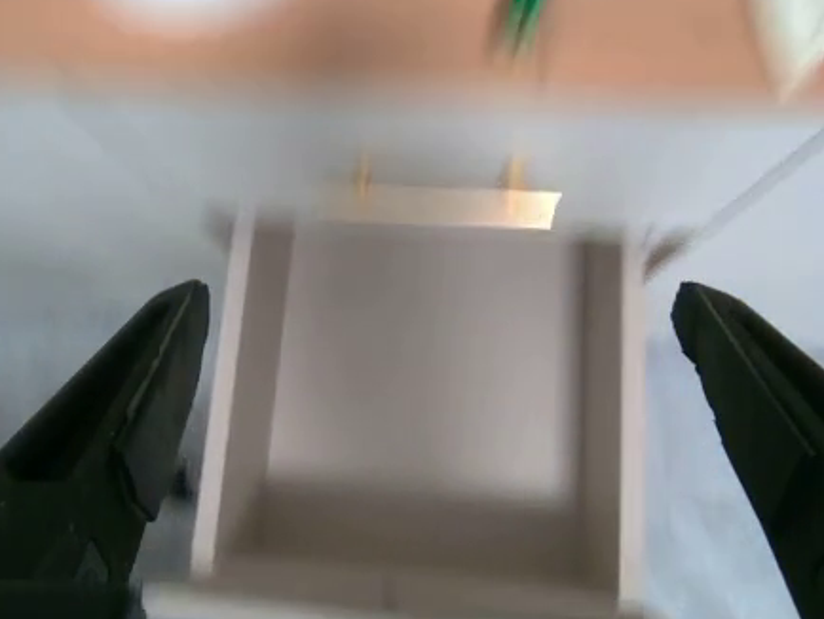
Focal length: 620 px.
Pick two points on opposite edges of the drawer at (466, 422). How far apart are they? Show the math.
True size ≈ 35.7 cm
Edges: (212, 407), (642, 433)
Size in the image = √((642 − 212)² + (433 − 407)²) = 431 px
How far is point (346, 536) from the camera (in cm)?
63.4
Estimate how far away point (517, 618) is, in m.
0.453
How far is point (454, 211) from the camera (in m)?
0.398
